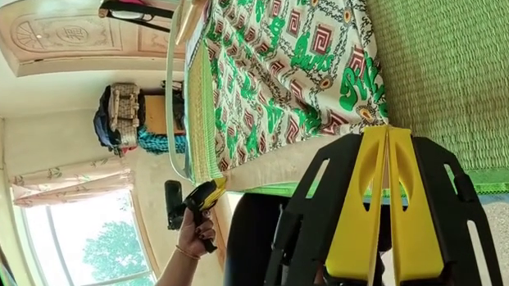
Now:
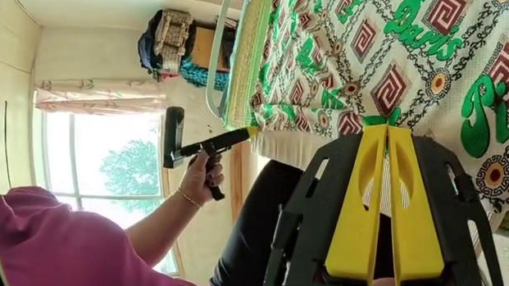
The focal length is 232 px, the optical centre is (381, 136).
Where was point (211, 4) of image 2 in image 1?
[154, 71]
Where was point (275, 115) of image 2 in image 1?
[236, 151]
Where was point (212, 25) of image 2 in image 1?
[159, 91]
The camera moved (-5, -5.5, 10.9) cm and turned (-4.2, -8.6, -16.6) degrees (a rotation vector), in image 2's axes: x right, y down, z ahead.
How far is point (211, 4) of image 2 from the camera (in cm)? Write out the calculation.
In image 1: (154, 71)
Lens distortion: too large to triangulate
Estimated depth ≈ 150.5 cm
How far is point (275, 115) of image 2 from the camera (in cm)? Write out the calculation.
In image 1: (236, 151)
Lens distortion: too large to triangulate
Estimated depth ≈ 40.0 cm
